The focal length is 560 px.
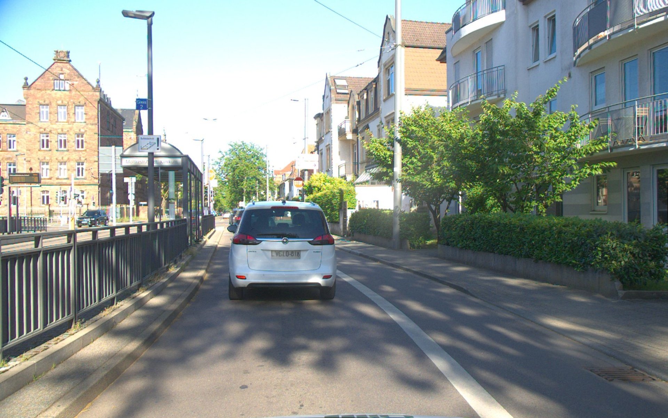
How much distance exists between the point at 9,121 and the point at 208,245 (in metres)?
71.2

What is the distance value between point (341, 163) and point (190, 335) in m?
46.2

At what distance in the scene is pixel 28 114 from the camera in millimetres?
78676

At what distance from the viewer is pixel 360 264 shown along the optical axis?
53.1 ft

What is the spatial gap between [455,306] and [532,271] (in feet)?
11.5

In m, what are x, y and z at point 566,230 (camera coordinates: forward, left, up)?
(10.63, -4.29, -0.44)

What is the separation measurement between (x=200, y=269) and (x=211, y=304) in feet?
14.5

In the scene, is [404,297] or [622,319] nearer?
[622,319]

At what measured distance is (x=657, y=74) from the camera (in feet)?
46.6

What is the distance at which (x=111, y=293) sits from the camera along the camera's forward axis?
22.7 feet

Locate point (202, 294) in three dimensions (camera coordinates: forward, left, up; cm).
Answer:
(1001, 244, -151)

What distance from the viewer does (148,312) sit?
7490mm

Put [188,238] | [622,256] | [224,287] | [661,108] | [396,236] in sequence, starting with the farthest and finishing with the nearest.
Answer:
[396,236] > [188,238] > [661,108] > [224,287] > [622,256]

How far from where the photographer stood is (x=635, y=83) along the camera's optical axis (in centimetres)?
1526

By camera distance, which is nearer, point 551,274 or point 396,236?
point 551,274

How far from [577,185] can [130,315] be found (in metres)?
11.5

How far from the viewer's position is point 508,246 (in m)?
12.8

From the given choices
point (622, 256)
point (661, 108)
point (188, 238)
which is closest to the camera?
point (622, 256)

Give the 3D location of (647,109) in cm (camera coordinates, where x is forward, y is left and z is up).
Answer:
(1420, -780, 231)

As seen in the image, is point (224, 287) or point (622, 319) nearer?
point (622, 319)

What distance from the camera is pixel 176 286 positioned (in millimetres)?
9999

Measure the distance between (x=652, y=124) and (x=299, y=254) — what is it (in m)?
10.3

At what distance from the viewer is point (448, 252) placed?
16.2m
